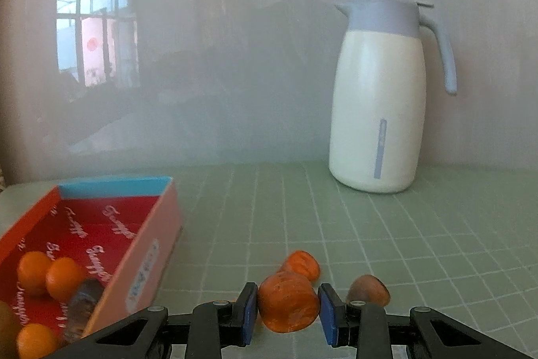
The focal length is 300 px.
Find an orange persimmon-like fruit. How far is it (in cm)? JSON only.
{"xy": [301, 263], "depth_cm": 23.9}
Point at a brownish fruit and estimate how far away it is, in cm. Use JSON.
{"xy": [367, 289], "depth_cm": 20.3}
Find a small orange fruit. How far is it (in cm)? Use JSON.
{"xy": [37, 266], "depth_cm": 18.7}
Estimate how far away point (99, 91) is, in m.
0.414
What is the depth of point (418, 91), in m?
0.329
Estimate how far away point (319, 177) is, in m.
0.436
